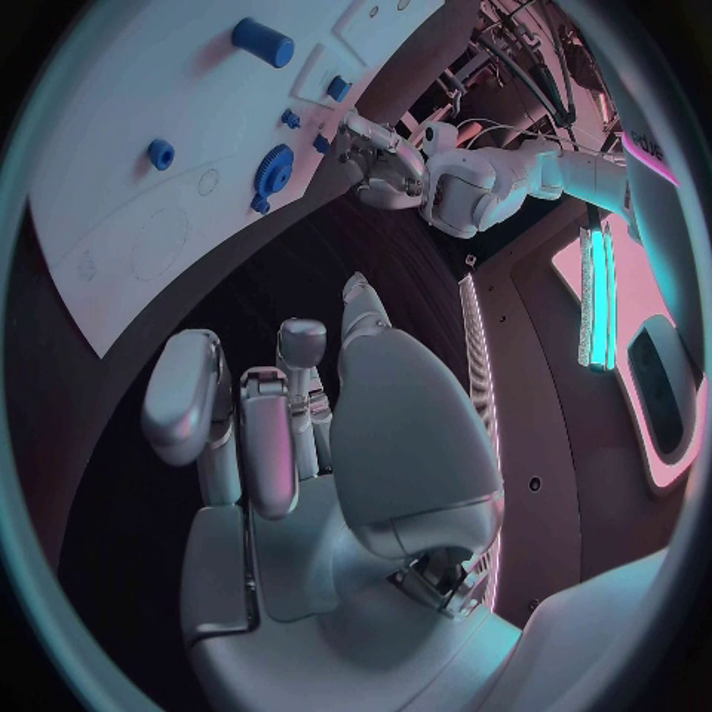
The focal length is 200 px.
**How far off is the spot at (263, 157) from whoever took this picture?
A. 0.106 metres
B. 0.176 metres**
B.

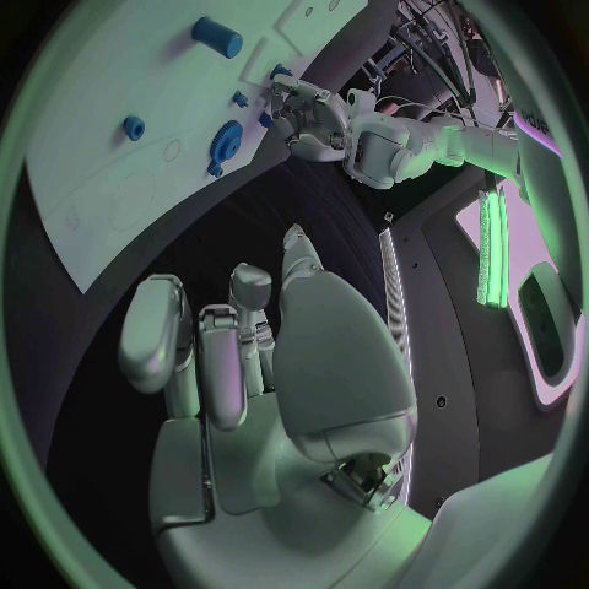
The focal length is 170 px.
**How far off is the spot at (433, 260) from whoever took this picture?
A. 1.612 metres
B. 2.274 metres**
A.

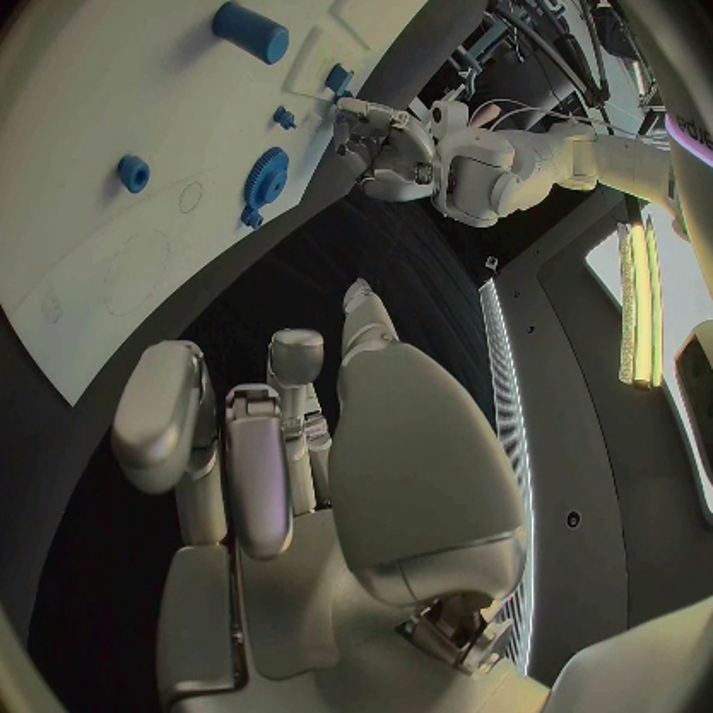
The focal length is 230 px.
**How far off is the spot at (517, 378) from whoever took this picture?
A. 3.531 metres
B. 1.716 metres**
B.

